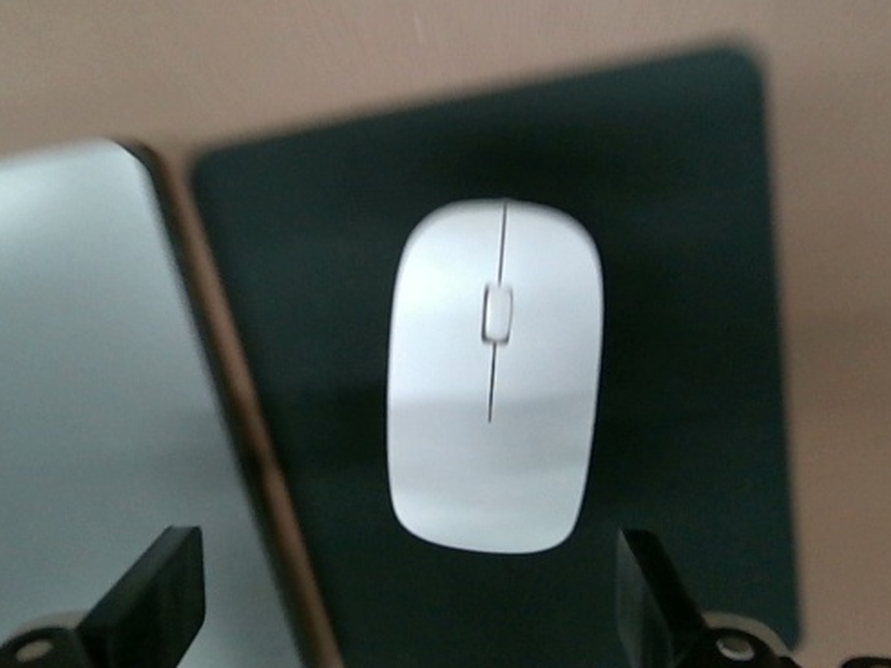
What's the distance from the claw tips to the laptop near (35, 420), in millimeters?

approximately 137 mm

